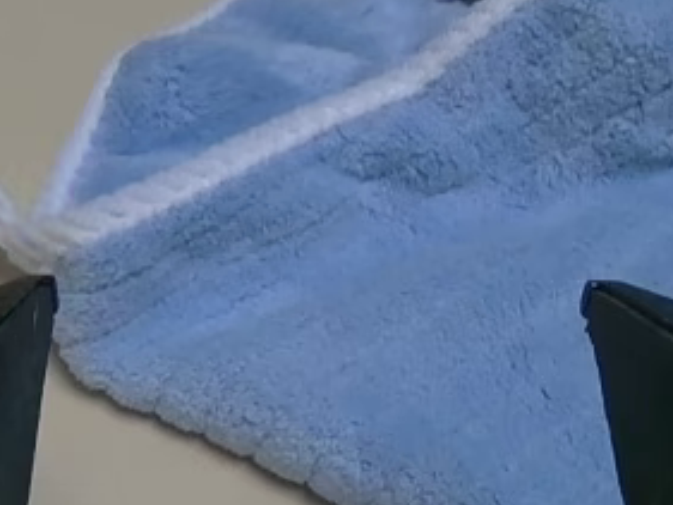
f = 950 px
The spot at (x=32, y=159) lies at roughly 0.250 meters from the camera.
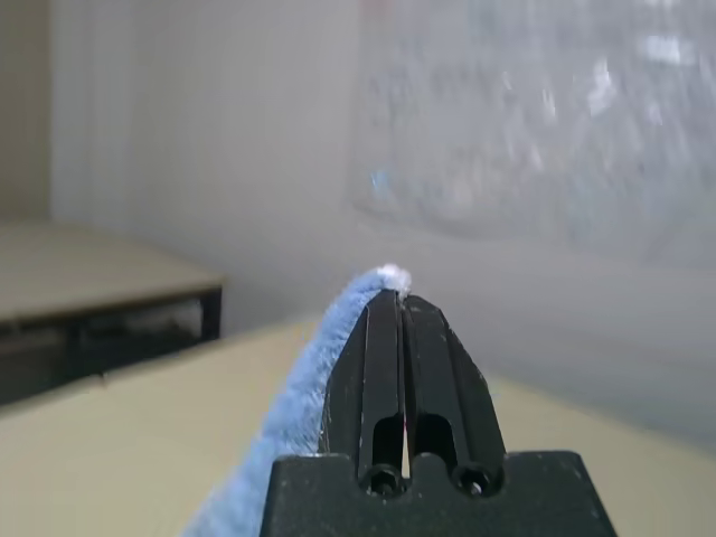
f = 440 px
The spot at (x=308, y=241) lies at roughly 1.432 meters from the camera.
